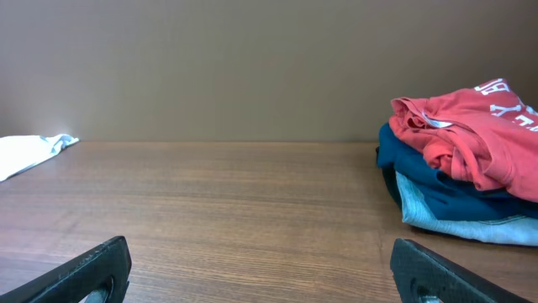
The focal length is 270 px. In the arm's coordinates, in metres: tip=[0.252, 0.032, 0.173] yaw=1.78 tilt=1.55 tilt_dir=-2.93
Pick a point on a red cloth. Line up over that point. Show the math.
Red cloth: pixel (472, 126)
Where the gripper would land: below the image
Offset right in the image ≈ 0.252 m
Offset up in the image ≈ 0.251 m
Image right, in the arm's axes = (cos(yaw), sin(yaw)) = (cos(1.78), sin(1.78)) = (-0.208, 0.978)
Image up, in the arm's axes = (-sin(yaw), cos(yaw)) = (-0.978, -0.208)
Move = offset right * image right + offset up * image up = 0.252 * (-0.208, 0.978) + 0.251 * (-0.978, -0.208) = (-0.298, 0.194) m
New position = tip + move = (0.252, 0.032) + (-0.298, 0.194) = (-0.046, 0.226) m
Length of the move = sqrt((-0.298)^2 + 0.194^2) = 0.356 m
Lined up already (within 0.02 m)? 0.356 >= 0.02, so no
